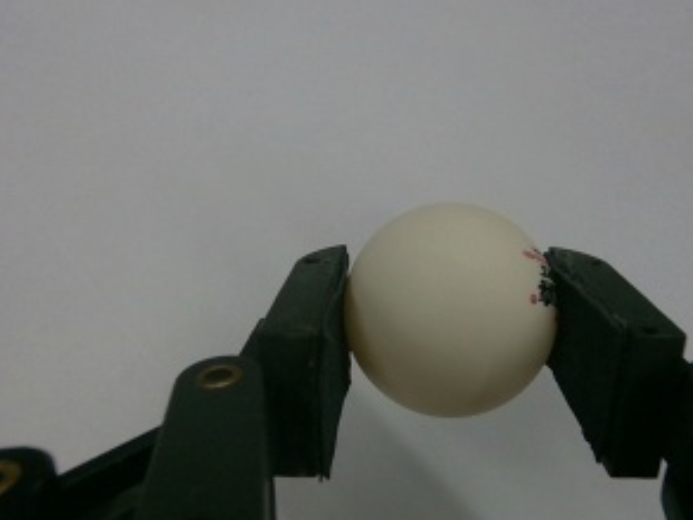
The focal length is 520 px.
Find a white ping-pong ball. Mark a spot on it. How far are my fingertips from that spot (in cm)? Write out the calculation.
Where the fingertips would meet: pixel (445, 288), depth ~ 11.2 cm
White ping-pong ball: pixel (449, 288), depth ~ 8.1 cm
Ahead = object depth - fingertip depth = 8.1 - 11.2 = -3.1 cm
Right of the fingertips ~ -0.2 cm
Down from the fingertips ~ -0.2 cm
Distance = sqrt(ahead**2 + right**2 + down**2) = sqrt((-3.1)**2 + (-0.2)**2 + (-0.2)**2) = 3.1 cm
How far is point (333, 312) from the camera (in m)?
0.082
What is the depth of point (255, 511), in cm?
4.8
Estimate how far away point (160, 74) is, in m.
0.200
